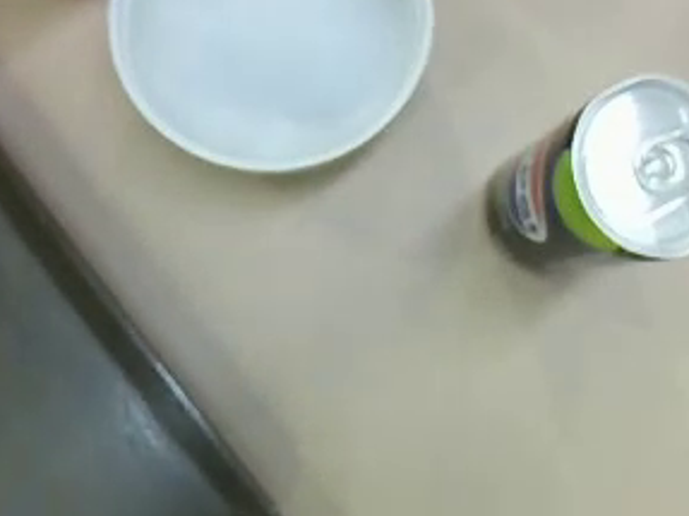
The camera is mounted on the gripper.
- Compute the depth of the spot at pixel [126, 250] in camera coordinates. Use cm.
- I'd estimate 32.3 cm.
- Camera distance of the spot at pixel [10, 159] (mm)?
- About 320 mm from the camera.
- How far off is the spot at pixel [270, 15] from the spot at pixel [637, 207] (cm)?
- ~17.3 cm
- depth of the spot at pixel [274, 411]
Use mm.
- About 322 mm from the camera.
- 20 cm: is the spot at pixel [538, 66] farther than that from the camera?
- yep
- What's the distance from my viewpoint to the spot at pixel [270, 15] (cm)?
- That's 32.7 cm.
